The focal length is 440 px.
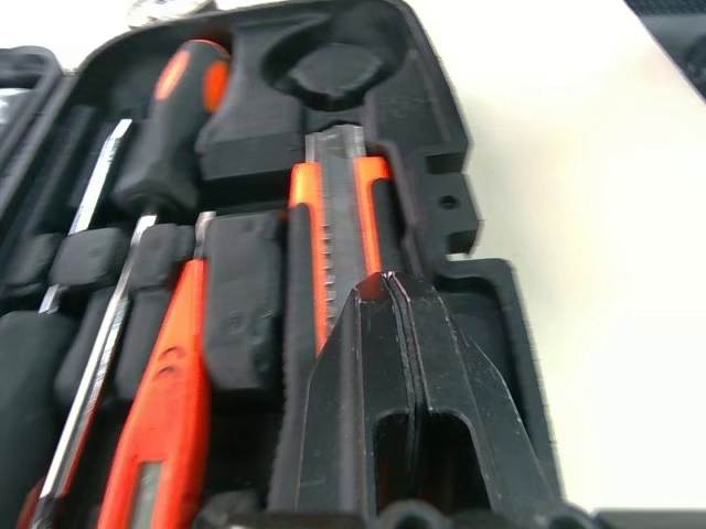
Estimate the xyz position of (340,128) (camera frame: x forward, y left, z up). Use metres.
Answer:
(0.143, 0.004, 0.045)

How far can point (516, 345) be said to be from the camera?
85 mm

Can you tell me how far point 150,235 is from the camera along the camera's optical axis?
0.402ft

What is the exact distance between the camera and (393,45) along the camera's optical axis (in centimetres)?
16.6

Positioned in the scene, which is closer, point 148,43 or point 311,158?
point 311,158

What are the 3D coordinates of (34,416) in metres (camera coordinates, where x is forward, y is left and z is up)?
(0.100, 0.074, -0.035)

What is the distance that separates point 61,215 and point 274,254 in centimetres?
8.1

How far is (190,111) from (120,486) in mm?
119

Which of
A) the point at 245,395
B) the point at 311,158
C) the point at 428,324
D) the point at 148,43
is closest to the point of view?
the point at 428,324

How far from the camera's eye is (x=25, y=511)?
91 mm

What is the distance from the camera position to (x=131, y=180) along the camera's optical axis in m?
0.134

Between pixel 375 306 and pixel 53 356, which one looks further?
pixel 53 356

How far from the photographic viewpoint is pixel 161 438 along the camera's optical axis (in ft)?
0.300

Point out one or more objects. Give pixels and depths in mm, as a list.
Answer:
- slim orange tester screwdriver (166, 407): 95 mm
- utility knife (338, 209): 123 mm

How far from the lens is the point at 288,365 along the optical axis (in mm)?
99

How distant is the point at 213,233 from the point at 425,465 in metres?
0.085

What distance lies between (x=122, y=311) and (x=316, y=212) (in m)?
0.057

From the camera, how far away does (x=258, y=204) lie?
0.144 metres
